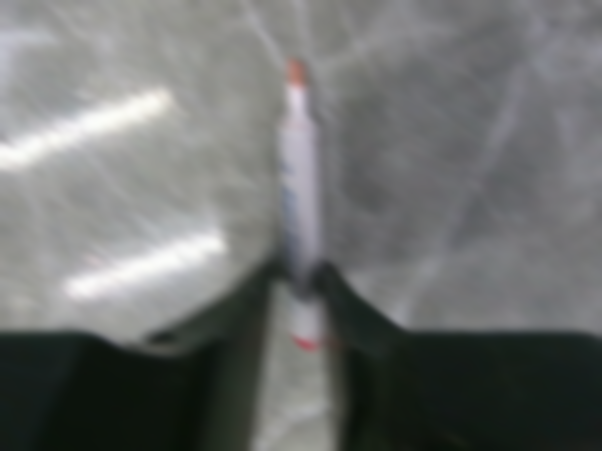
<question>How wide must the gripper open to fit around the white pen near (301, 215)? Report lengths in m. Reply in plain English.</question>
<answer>Side to side, the width of the white pen near (301, 215) is about 0.012 m.</answer>
